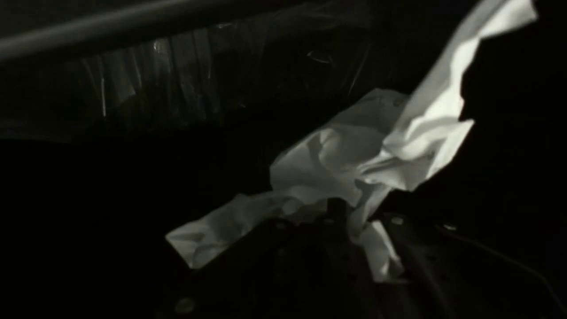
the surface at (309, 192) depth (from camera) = 16.1 cm
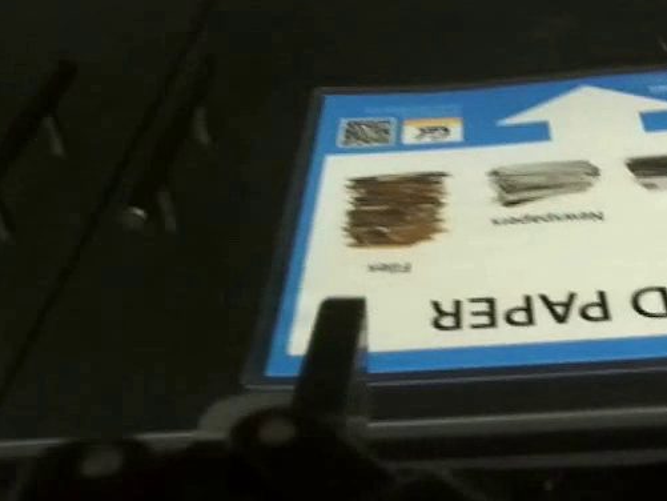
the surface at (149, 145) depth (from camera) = 52.3 cm
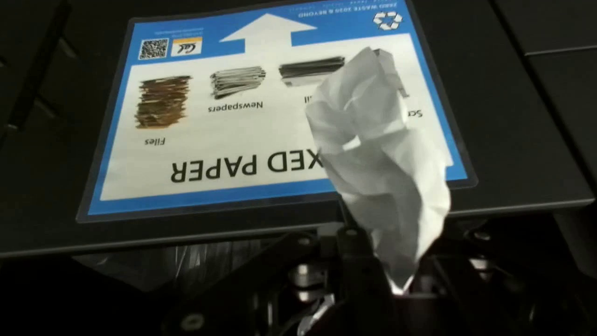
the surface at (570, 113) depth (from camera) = 26.8 cm
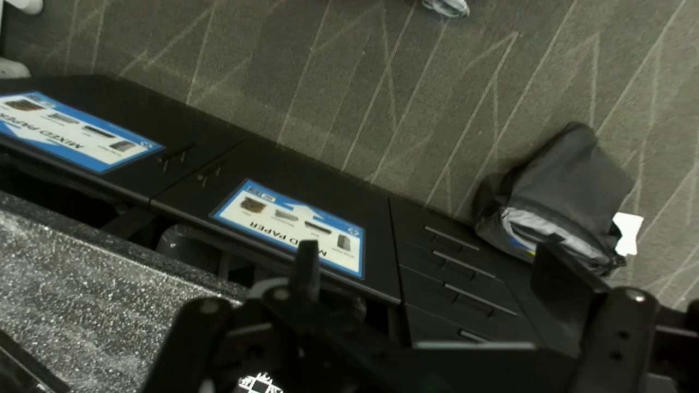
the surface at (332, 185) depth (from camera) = 111.6 cm
